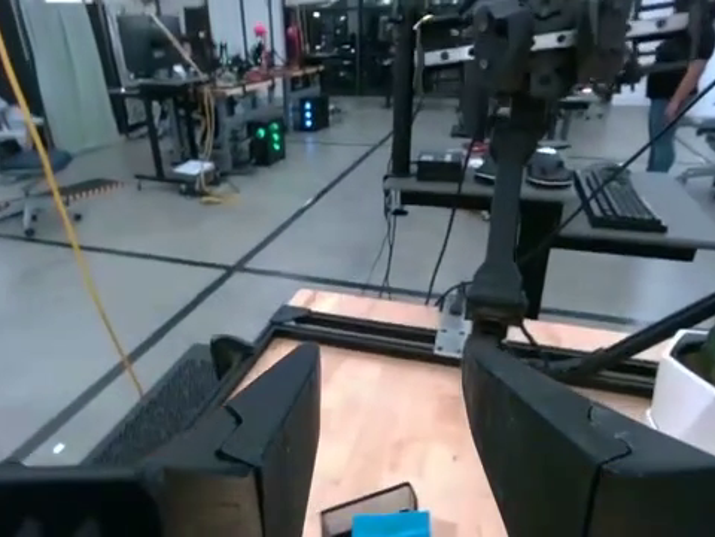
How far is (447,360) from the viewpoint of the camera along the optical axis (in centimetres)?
78.3

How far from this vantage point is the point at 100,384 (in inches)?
78.67

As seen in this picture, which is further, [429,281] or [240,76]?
[240,76]

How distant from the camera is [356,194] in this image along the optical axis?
4.288 meters

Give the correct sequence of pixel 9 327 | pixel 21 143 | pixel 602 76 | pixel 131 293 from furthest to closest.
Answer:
pixel 21 143 > pixel 131 293 > pixel 9 327 > pixel 602 76

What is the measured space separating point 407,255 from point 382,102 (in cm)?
353.5

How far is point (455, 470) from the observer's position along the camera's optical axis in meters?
0.596

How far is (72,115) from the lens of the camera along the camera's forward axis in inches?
196.90

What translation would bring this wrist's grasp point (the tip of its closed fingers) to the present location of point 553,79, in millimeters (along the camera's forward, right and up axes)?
(235, 131, 153)

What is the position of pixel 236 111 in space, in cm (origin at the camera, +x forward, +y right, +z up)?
(503.4, -127.7, 164.9)

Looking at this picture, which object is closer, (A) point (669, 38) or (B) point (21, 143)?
(A) point (669, 38)

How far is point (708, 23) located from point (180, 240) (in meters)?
3.392

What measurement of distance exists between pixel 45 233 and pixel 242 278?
1.762 m

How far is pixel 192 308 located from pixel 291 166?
9.396 feet

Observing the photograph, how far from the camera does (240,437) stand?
6.4 cm

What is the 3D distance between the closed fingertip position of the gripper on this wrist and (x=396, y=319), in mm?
790

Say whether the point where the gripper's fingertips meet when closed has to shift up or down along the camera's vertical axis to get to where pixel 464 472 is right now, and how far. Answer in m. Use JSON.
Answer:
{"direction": "down", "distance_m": 0.231}

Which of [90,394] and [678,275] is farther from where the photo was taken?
[678,275]

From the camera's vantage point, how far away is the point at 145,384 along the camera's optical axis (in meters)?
2.012

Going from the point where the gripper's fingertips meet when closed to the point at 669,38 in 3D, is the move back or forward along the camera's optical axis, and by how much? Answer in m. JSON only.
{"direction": "forward", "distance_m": 0.217}

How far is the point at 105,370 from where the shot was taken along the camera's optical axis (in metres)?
2.081

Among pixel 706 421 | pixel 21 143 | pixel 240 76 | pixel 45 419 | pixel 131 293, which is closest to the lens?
pixel 706 421

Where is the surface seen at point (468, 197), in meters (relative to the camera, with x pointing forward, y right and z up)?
(1.187, 0.270, 0.172)

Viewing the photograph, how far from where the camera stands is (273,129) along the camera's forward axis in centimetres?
518.3

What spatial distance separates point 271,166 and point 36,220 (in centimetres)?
226.2

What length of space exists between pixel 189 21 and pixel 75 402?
12.490 feet

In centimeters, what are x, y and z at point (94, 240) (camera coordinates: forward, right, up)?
(340.1, -189.2, 19.8)
